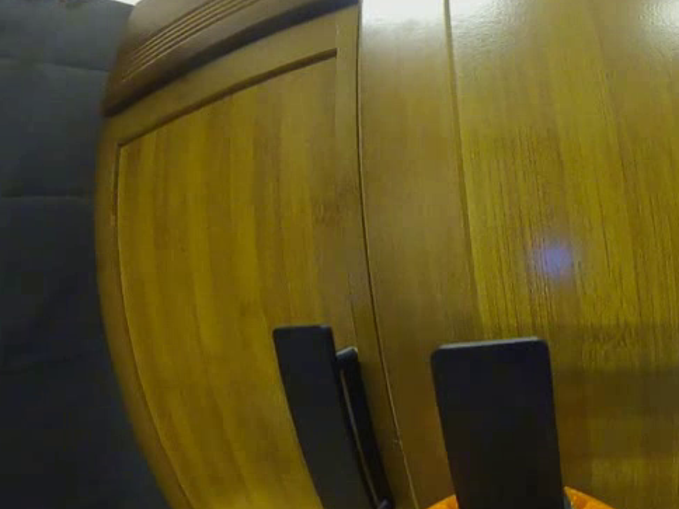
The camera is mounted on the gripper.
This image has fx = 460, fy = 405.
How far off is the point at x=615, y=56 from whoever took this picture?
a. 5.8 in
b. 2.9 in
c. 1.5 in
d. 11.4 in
a

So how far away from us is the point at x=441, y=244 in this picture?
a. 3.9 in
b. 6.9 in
b

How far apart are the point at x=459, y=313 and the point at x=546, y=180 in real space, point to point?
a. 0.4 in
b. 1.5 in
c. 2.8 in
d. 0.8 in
c

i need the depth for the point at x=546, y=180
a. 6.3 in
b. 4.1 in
a

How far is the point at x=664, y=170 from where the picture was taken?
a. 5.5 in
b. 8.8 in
a

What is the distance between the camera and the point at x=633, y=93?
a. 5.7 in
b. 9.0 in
a

